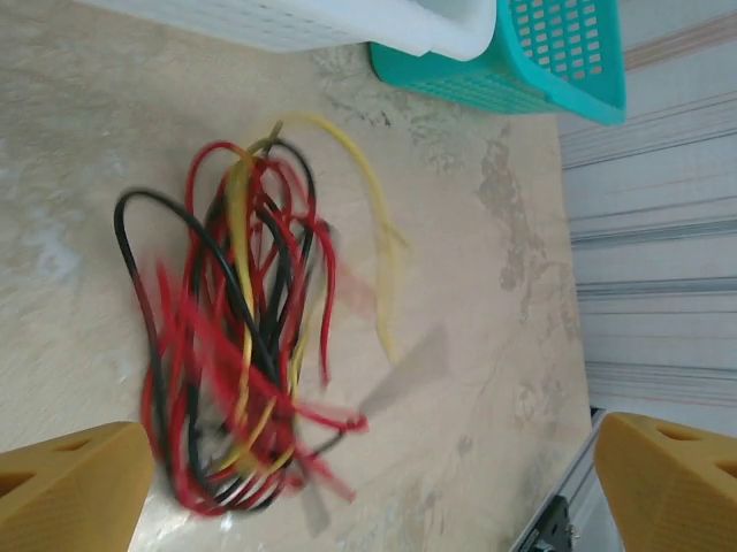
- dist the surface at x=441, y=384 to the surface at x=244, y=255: 20.1 centimetres
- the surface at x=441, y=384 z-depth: 33.5 centimetres
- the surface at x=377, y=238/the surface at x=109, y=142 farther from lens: the surface at x=377, y=238
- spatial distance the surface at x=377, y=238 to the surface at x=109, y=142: 16.2 centimetres
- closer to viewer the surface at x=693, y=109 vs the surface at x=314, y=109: the surface at x=314, y=109
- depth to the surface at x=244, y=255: 19.4 centimetres
